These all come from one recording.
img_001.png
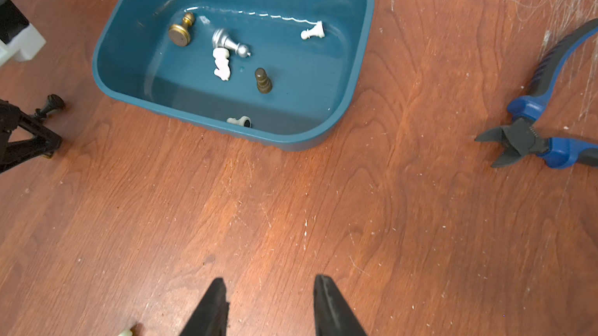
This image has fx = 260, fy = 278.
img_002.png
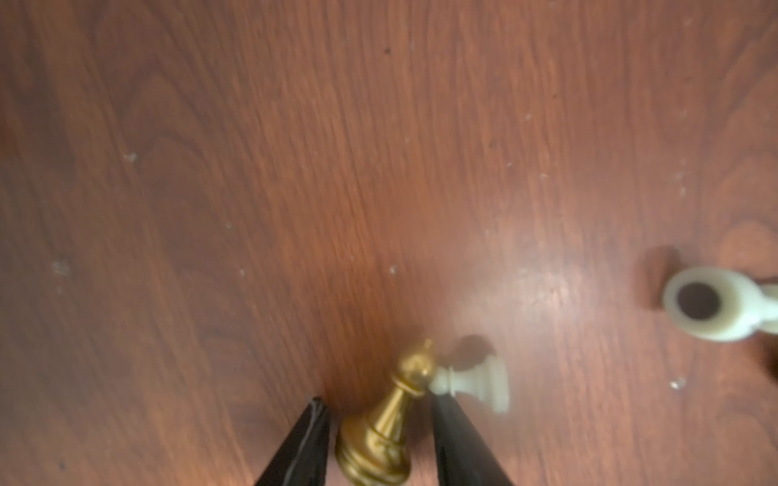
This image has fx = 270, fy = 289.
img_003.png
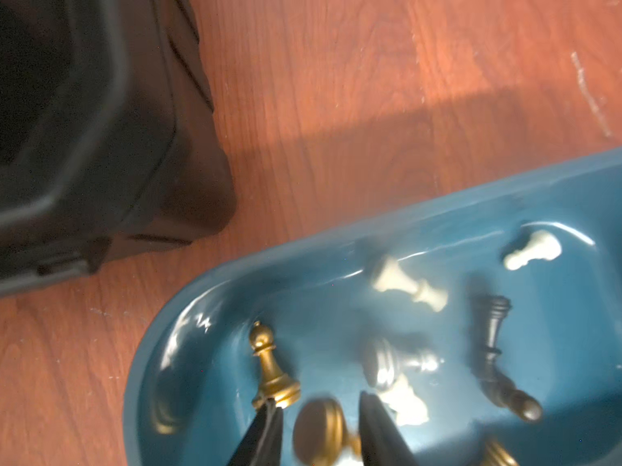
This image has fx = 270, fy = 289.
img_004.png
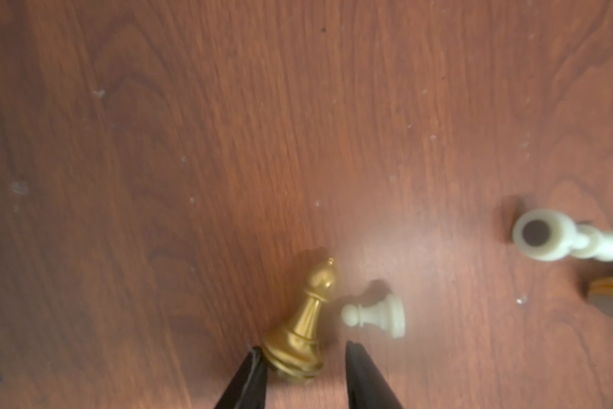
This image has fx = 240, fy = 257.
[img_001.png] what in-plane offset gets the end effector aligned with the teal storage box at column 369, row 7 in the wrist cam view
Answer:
7.2 cm right and 8.6 cm up in the tool frame.
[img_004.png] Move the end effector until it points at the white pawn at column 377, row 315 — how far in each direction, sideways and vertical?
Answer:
That's 2.9 cm right and 0.5 cm up.
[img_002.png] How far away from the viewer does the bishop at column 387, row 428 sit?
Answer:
9.0 cm, roughly.
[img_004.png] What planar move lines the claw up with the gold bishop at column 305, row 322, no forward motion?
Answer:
0.2 cm left and 0.8 cm up should do it.
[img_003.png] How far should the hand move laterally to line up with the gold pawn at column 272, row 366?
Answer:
Should be 2.7 cm left.
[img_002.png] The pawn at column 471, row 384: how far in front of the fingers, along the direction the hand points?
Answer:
It's 0.6 cm.
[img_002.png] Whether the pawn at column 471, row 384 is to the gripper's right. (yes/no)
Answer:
Yes
